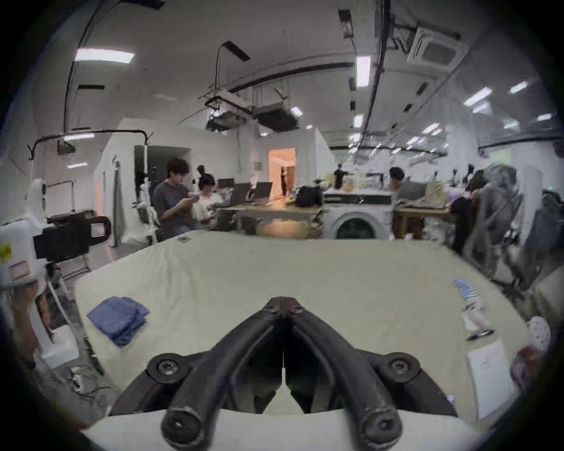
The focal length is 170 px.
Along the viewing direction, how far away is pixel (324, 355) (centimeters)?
5
